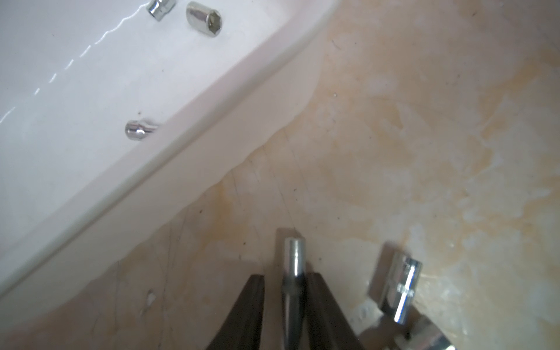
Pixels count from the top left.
How far does the camera sit from the slim socket near column 293, row 257?
0.094 m
distance from camera to the surface at column 190, row 259?
0.110 m
For the log: distance between the surface at column 361, row 167 and the slim socket near column 293, row 257?
0.057 m
the depth at the surface at column 446, row 63?
0.111 m
The surface at column 371, row 84 from the surface at column 249, row 205, distance?
0.096 m
Along the viewing direction, how far away is the surface at column 371, row 84?
0.115 m
Give me the range from the camera to the surface at column 278, row 175.
0.112 m
Taking 0.057 m as the threshold, is the surface at column 361, row 167 beyond it from the camera? True or false?
true
